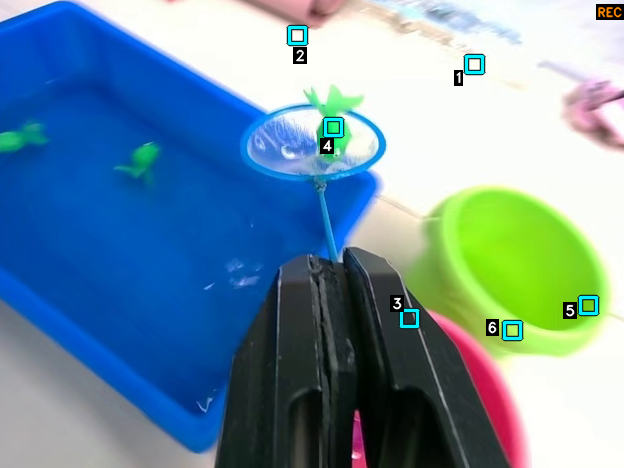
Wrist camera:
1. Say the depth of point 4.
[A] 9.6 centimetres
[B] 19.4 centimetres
B
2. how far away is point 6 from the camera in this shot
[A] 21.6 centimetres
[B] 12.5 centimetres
A
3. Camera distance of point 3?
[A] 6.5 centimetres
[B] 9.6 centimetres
A
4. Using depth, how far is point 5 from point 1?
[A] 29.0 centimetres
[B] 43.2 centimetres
B
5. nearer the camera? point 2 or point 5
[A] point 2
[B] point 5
B
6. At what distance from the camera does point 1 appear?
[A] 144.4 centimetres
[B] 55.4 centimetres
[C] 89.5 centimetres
B
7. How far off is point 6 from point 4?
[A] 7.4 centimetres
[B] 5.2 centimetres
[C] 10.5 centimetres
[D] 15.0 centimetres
D
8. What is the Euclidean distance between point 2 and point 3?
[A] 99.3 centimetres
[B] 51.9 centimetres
B
